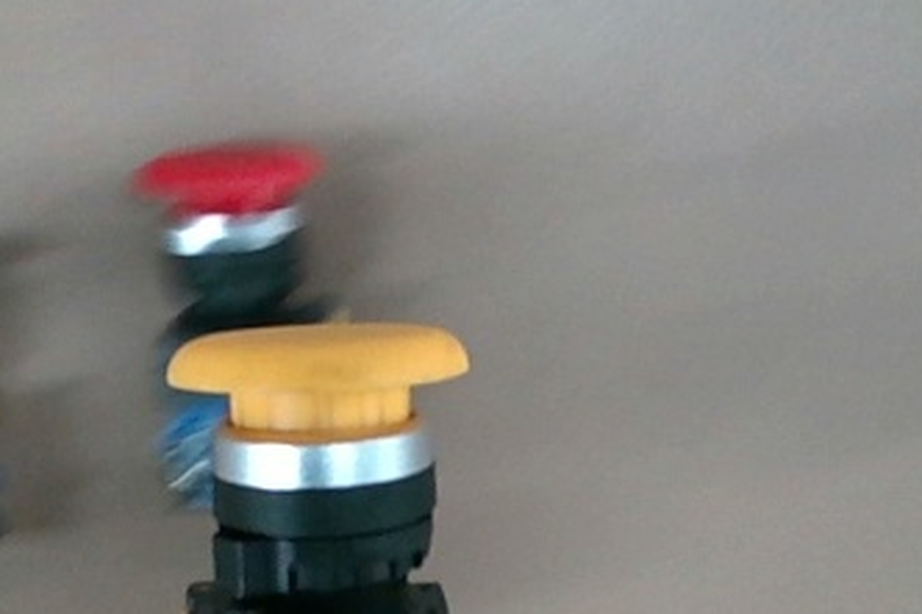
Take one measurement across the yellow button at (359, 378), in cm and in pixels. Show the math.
Actual size ≈ 3.6 cm
Opposite edges: (199, 391), (465, 371)
Size in pixels = √((465 - 199)² + (391 - 371)²) = 267 px
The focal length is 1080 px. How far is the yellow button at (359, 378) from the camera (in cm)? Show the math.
Depth = focal length · actual size / size in pixels = 1080 · 3.6 / 267 = 14.6 cm
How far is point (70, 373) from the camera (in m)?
0.267
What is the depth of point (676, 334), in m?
0.267
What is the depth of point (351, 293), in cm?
26.3
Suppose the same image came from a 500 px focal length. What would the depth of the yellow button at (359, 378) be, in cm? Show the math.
Depth = focal length · actual size / size in pixels = 500 · 3.6 / 267 = 6.7 cm
